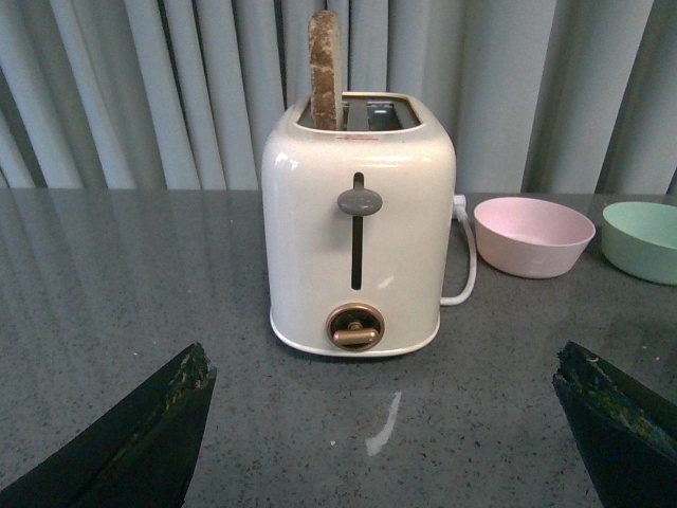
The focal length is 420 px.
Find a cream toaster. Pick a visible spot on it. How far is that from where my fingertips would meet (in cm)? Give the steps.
Where the fingertips would meet: at (375, 349), depth ≈ 10.2 cm
Cream toaster: at (358, 196), depth ≈ 22.7 cm
Ahead = object depth − fingertip depth = 22.7 − 10.2 = 12.5 cm
Right of the fingertips ≈ 0.2 cm
Down from the fingertips ≈ -5.6 cm
Distance = √(ahead² + right² + down²) = √(12.5² + 0.2² + (-5.6)²) = 13.7 cm
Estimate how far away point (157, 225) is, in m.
0.54
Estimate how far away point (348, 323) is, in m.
0.28
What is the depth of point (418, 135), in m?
0.26
